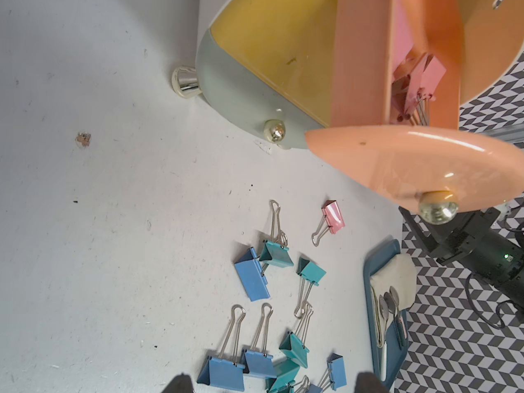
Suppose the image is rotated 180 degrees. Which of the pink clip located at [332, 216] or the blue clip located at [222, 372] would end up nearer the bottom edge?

The pink clip

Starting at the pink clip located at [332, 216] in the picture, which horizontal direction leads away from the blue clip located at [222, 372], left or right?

Right

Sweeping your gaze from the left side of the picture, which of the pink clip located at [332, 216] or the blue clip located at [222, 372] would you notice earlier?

The blue clip

